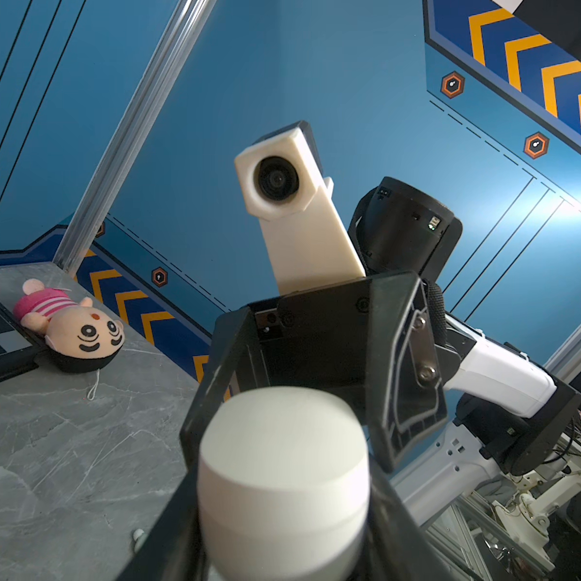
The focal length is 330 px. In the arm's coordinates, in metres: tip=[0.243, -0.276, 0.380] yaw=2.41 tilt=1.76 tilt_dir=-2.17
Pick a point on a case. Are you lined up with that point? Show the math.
Case: pixel (284, 478)
Going straight down, the gripper lands at: (281, 472)
Gap right in the image ≈ -0.011 m
Gap up in the image ≈ -0.024 m
Image right, in the arm's axes = (cos(yaw), sin(yaw)) = (cos(2.41), sin(2.41)) = (-0.744, 0.668)
Image up, in the arm's axes = (-sin(yaw), cos(yaw)) = (-0.668, -0.744)
Move = gap right × image right + gap up × image up = -0.011 × (-0.744, 0.668) + (-0.024) × (-0.668, -0.744) = (0.024, 0.011) m
New position = tip + move = (0.243, -0.276) + (0.024, 0.011) = (0.267, -0.265) m
Length of the move = √(0.024² + 0.011²) = 0.026 m
Lined up (within 0.02 m)? 0.026 ≥ 0.02, so no
